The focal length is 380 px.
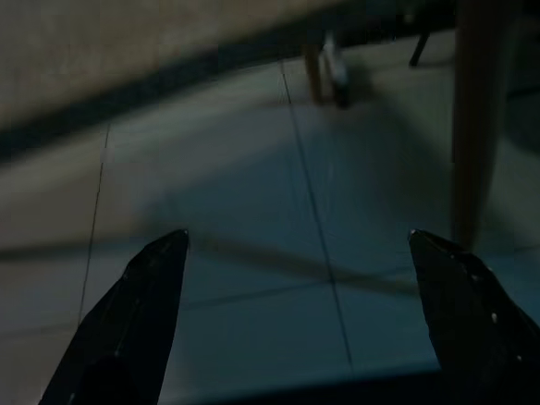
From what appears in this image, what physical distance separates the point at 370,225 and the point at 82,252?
651 mm

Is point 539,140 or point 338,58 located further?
point 338,58

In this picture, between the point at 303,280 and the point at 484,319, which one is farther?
the point at 303,280

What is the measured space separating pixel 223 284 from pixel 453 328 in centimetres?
73.9

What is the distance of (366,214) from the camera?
0.83 m

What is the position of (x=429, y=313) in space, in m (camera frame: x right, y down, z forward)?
(0.042, 0.029, 0.096)

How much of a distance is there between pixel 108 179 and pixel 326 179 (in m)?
0.55

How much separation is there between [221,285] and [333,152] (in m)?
0.42

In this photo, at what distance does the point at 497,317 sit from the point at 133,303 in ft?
0.23

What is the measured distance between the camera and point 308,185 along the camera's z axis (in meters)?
0.89

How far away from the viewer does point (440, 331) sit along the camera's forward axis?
87 mm

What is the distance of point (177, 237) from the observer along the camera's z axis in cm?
10.0

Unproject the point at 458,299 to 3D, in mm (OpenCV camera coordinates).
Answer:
(41, 21, 80)

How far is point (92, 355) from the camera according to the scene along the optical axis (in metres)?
0.07

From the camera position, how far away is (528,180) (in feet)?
2.73

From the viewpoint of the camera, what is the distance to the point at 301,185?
89.4 centimetres

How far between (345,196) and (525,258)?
39.3 centimetres

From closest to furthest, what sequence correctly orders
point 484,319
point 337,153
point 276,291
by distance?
point 484,319, point 276,291, point 337,153

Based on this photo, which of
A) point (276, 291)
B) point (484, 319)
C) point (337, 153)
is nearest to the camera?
point (484, 319)

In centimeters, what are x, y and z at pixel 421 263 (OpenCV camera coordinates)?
(4.2, 1.7, 10.3)

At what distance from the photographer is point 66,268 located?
851 mm

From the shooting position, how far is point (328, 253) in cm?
80.2
